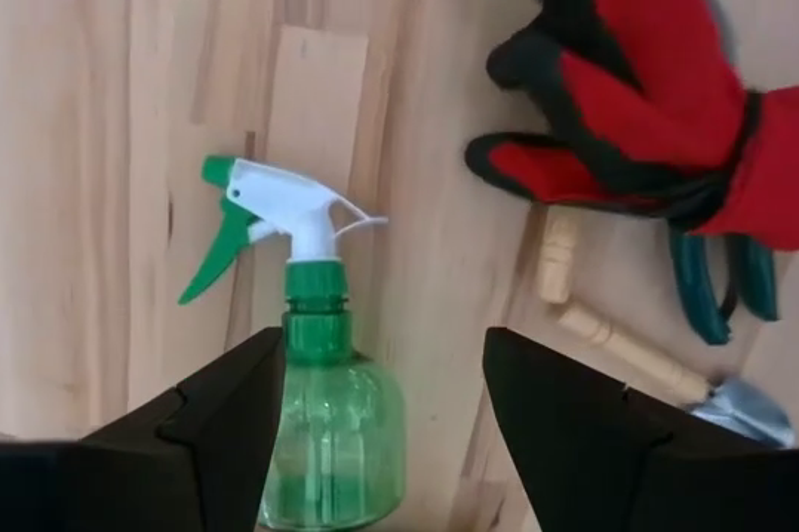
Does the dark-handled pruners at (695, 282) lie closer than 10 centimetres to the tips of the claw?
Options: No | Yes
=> No
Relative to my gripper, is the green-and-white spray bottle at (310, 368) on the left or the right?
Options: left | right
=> left
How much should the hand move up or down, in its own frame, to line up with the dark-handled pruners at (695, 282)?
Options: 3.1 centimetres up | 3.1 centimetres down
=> 3.1 centimetres down
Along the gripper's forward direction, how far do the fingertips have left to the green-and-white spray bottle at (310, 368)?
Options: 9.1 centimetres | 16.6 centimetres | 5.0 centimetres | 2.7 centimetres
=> 9.1 centimetres
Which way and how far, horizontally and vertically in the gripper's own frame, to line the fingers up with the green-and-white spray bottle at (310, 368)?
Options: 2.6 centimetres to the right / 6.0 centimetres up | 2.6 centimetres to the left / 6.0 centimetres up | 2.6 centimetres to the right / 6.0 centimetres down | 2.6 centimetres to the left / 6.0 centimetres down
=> 2.6 centimetres to the left / 6.0 centimetres down
